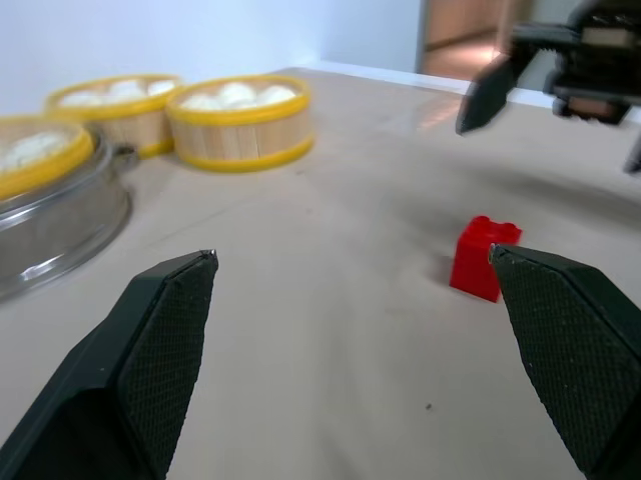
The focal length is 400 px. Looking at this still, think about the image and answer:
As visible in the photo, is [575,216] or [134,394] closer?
[134,394]

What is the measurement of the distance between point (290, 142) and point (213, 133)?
0.253ft

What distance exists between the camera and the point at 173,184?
37.6cm

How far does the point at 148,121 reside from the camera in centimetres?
41.6

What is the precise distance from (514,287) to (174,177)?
359 millimetres

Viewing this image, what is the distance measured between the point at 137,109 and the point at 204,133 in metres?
0.10

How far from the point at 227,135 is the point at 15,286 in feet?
0.68

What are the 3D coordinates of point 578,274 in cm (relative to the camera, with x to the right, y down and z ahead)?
(4.8, 0.6, 7.3)

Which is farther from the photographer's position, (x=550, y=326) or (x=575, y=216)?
(x=575, y=216)

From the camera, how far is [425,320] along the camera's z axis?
223 millimetres

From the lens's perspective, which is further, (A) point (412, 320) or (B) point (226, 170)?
(B) point (226, 170)

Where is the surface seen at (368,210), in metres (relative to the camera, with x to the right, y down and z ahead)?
(0.039, -0.025, 0.324)

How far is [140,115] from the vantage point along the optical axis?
1.345ft

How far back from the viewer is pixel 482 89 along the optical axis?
20.2 cm

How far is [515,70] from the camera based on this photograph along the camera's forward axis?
209 millimetres

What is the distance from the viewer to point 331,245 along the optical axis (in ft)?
0.93

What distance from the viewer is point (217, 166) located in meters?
0.39

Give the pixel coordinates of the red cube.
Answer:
(484,259)
